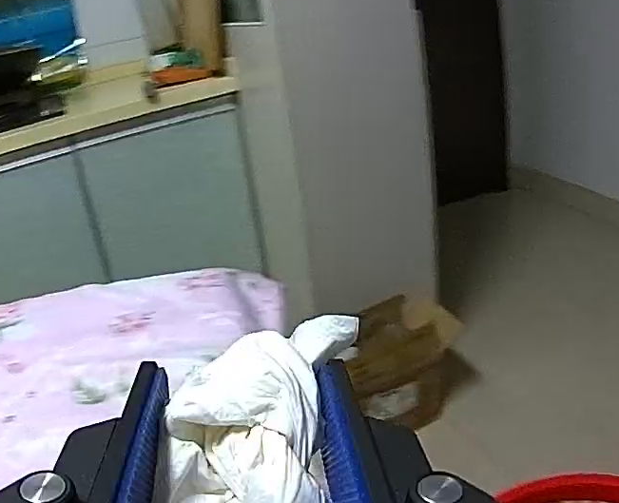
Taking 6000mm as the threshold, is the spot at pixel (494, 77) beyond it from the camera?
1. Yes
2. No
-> 2
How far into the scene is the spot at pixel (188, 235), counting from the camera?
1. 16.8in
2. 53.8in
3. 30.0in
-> 2
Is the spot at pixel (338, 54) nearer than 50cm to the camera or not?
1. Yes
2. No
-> 2
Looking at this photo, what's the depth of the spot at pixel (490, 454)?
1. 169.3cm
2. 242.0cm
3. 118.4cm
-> 3
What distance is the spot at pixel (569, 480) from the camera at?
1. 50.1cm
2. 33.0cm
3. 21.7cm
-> 2
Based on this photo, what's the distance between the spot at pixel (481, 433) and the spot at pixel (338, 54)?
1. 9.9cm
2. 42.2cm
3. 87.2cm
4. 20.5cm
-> 3
